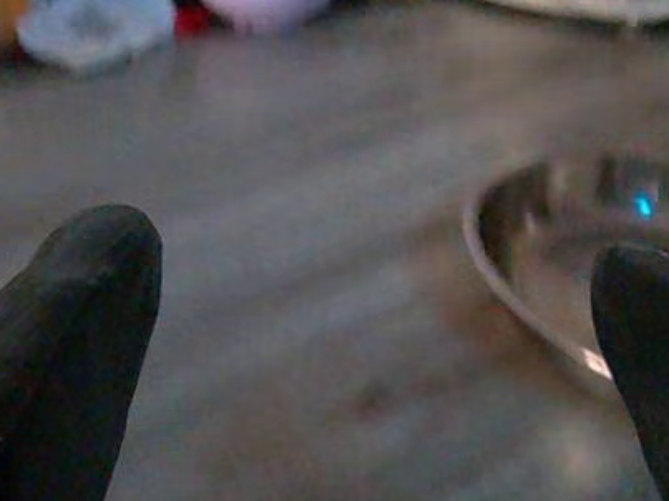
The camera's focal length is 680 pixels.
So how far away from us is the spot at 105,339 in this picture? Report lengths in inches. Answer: Close to 3.1 inches.
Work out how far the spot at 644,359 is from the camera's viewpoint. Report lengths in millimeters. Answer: The spot at 644,359 sits about 89 millimeters away.
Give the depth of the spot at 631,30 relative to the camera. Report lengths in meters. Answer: 0.579 meters, roughly.
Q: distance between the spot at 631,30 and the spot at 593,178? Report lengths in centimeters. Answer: Close to 37.3 centimeters.
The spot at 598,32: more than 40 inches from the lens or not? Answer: no
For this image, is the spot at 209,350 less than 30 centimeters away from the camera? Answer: yes
